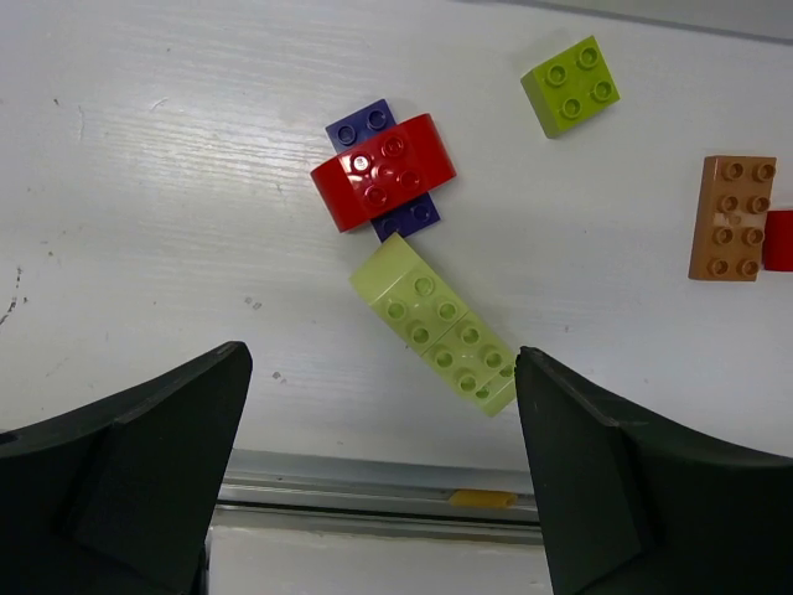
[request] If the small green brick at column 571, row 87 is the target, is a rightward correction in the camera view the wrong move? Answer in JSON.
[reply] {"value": "no"}
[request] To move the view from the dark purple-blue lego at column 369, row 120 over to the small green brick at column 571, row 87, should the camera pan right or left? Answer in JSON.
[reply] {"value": "right"}
